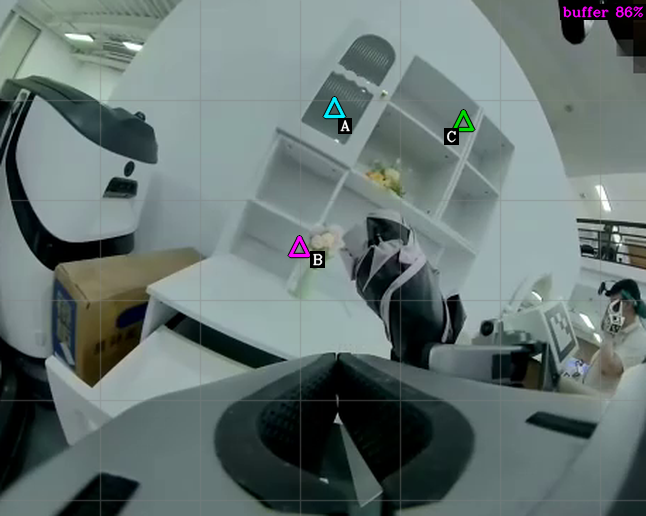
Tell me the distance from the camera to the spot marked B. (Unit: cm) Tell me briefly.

The camera is 103.7 centimeters from the spot marked B.

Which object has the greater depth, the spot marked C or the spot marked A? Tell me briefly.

The spot marked C is further away.

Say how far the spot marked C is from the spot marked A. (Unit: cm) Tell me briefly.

My estimate is 72.6 centimeters.

